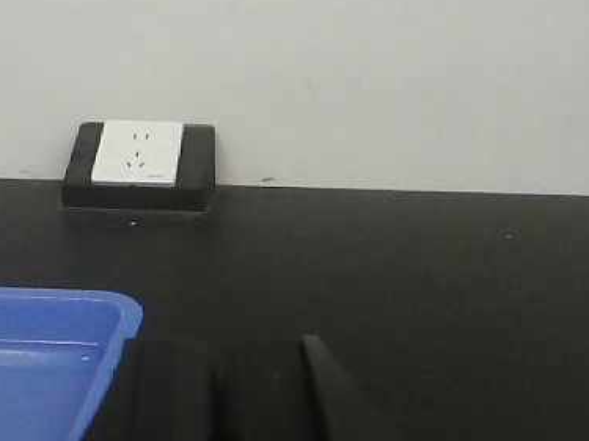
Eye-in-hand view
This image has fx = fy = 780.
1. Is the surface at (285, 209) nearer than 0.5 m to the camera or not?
Nope
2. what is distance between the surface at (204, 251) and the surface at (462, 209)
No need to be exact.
About 0.27 m
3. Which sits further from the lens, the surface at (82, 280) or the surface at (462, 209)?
The surface at (462, 209)
